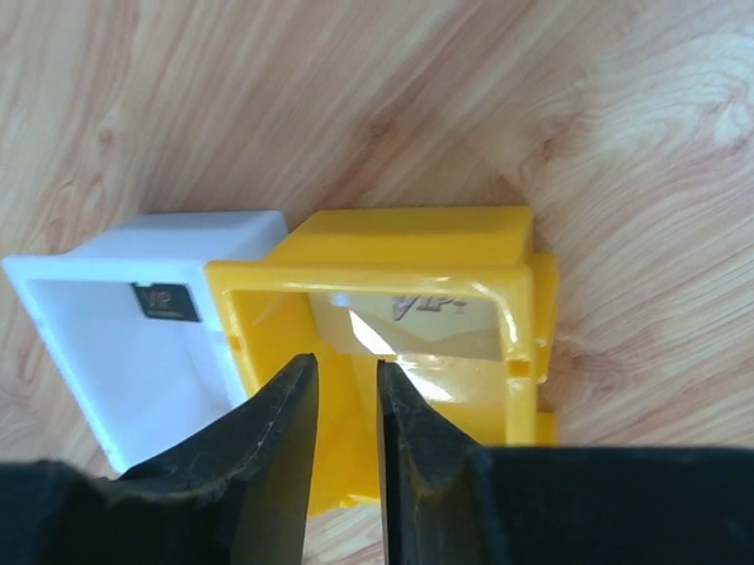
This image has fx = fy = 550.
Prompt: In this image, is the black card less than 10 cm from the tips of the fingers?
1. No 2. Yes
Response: 1

